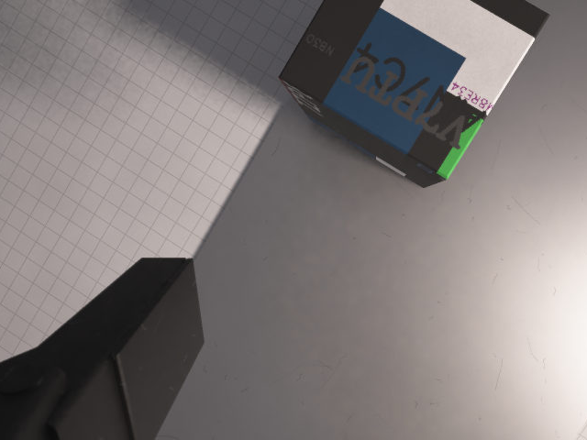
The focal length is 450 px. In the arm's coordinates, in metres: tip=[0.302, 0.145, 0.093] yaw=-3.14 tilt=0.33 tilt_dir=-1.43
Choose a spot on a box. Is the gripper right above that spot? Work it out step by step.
Box: pixel (409, 74)
Spot straight below the gripper: (385, 244)
Gap right in the image ≈ 0.006 m
Gap up in the image ≈ 0.066 m
Image right, in the arm's axes = (cos(yaw), sin(yaw)) = (cos(-3.14), sin(-3.14)) = (-1.000, -0.002)
Image up, in the arm's axes = (-sin(yaw), cos(yaw)) = (0.002, -1.000)
Move = gap right * image right + gap up * image up = 0.006 * (-1.000, -0.002) + 0.066 * (0.002, -1.000) = (-0.006, -0.066) m
Goal = tip + move = (0.302, 0.145) + (-0.006, -0.066) = (0.296, 0.079) m
Distance to move = sqrt((-0.006)^2 + (-0.066)^2) = 0.066 m
Lined up (within 0.02 m)? 0.066 >= 0.02, so no
